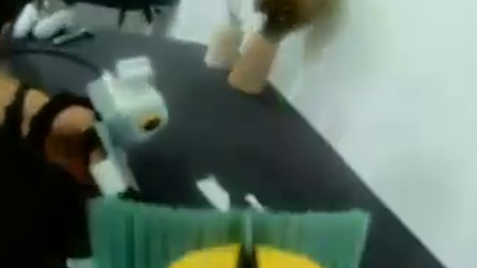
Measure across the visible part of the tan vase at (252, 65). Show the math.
True size ≈ 13.8 cm
Edge pixels: (243, 91), (263, 35)
Apparent size = √((263 − 243)² + (91 − 35)²) = 59 px
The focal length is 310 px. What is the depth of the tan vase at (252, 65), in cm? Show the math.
Depth = focal length × true size / apparent size = 310 × 13.8 / 59 = 72.5 cm
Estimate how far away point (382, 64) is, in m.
0.58
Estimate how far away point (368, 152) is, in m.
0.59
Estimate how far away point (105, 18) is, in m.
2.35
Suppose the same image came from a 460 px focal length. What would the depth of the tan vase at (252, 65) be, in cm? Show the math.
Depth = focal length × true size / apparent size = 460 × 13.8 / 59 = 107.6 cm
